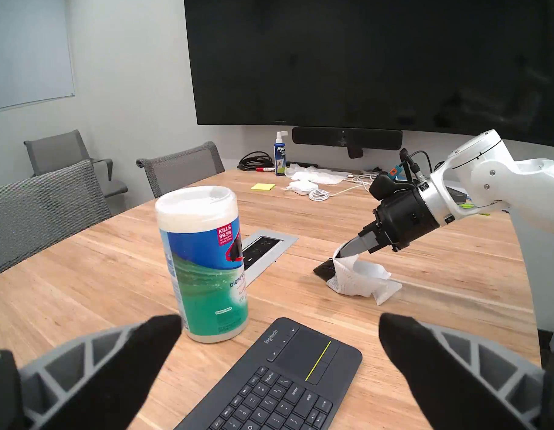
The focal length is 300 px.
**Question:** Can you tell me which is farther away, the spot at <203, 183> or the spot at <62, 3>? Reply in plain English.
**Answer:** The spot at <62, 3>, by depth.

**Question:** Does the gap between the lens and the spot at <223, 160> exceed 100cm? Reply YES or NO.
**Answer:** YES.

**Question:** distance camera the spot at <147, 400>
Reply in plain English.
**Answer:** About 33.1cm from the camera.

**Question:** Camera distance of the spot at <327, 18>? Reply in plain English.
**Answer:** It's 110.8cm away.

